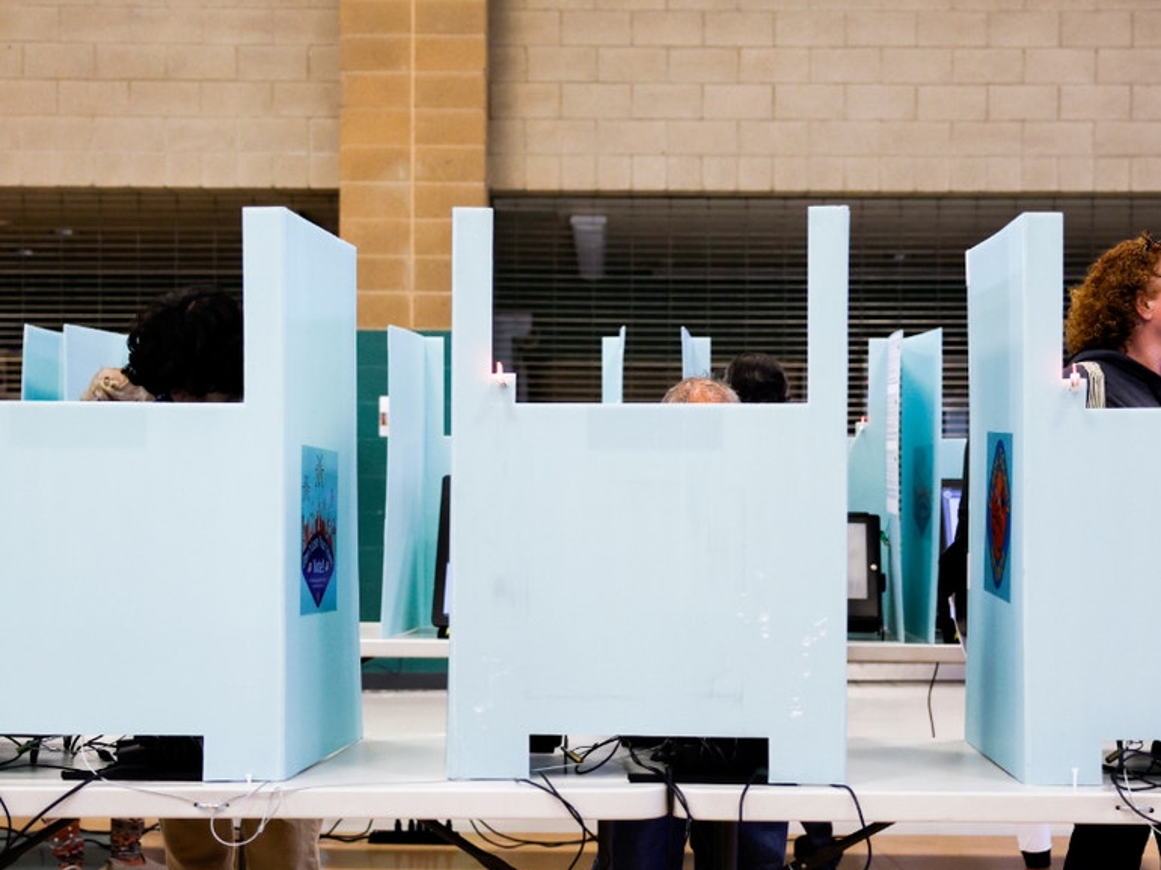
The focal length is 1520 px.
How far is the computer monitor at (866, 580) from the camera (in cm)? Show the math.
Opposite edges: (866, 513), (866, 633)
Actual size ≈ 27.9 cm
Apparent size = 633 − 513 = 120 px
Depth = focal length × actual size / apparent size = 1520 × 27.9 / 120 = 353.4 cm
